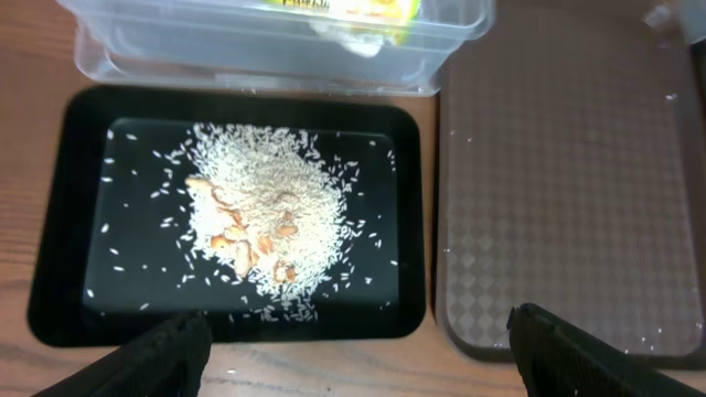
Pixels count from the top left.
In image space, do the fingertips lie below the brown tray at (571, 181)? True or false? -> True.
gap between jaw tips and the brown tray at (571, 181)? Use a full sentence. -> From the end effector fingertips to the brown tray at (571, 181) it is 34.8cm.
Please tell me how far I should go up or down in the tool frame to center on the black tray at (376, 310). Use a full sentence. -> The up/down offset of the black tray at (376, 310) from the tool axis, in gripper coordinates, is 14.5cm down.
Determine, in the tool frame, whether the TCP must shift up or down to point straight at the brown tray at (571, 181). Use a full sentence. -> In the end effector's frame, the vertical direction toward the brown tray at (571, 181) is down.
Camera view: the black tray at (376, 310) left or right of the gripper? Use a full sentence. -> Relative to my fingers, the black tray at (376, 310) is on my right.
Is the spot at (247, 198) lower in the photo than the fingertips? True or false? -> False.
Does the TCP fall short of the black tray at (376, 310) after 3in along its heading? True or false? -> True
